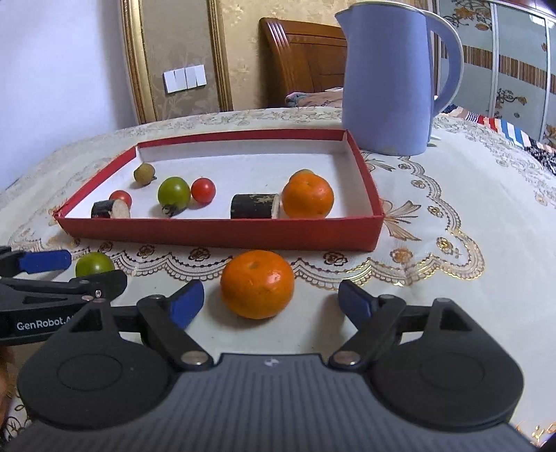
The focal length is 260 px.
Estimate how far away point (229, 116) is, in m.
0.566
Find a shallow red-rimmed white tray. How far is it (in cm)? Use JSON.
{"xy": [246, 160], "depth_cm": 33.2}
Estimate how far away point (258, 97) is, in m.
1.171
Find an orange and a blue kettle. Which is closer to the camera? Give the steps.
Orange: pixel (257, 280), depth ≈ 13.9 cm
Blue kettle: pixel (391, 107), depth ≈ 31.0 cm
Compare the depths: 13.9 < 31.0
Closer to the camera: orange
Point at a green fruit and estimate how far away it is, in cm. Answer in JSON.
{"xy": [174, 193], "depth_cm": 23.8}
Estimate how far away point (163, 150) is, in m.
0.360
